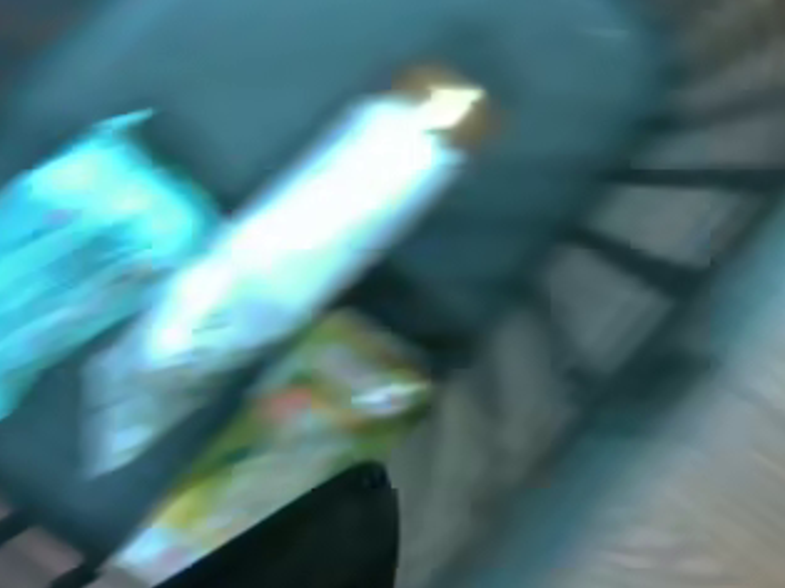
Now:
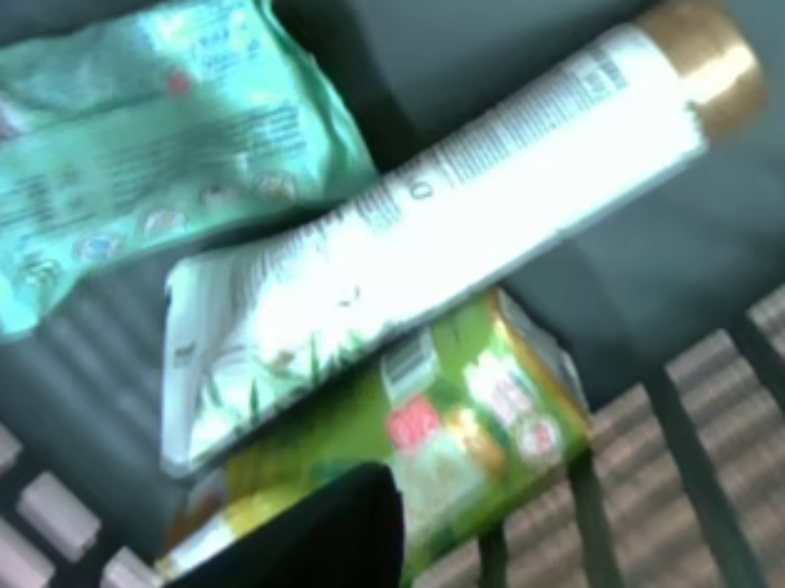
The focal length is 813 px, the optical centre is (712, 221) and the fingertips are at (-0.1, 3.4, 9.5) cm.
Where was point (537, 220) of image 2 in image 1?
[345, 243]
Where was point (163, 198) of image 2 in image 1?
[84, 289]
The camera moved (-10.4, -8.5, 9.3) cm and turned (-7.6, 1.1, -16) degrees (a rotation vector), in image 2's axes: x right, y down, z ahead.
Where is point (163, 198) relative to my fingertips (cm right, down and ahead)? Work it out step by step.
Same point in image 1: (84, 289)
Lens distortion: small
With the camera's turn undone = (84, 289) rotated by (7.6, -1.1, 16) degrees = (72, 0)
Parallax in y = 0 - 198 = -198 px
Pixels from centre = 0 - 221 = -221 px
Depth = (focal length · move down - pixels from centre · move ahead) / parallax = (813 · (-8.5) - (-221) · 9.3) / (-198) = (-6910.5 - (-2055.3)) / (-198) = -4855.2 / (-198) = 24.5 cm
Right of the camera ≈ -16.8 cm
Down from the camera ≈ -0.7 cm
Offset = (right, down, depth) - fingertips = (-16.8, -0.7, 24.5) - (-0.1, 3.4, 9.5) = (-16.7, -4.1, 15.0) cm
Between the fingers? no
